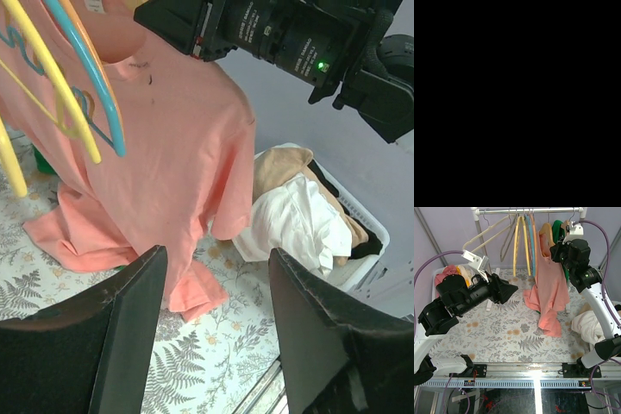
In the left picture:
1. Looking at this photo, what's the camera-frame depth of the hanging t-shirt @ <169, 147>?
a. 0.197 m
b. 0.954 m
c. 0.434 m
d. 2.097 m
c.
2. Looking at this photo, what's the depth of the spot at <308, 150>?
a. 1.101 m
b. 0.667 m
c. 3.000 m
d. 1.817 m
b.
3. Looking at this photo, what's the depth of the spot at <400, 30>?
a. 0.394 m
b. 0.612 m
b.
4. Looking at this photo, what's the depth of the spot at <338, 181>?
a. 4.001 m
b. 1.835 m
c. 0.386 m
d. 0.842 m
d.
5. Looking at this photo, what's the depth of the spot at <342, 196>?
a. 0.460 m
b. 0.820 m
b.
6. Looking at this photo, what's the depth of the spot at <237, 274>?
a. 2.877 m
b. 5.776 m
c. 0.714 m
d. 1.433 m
c.
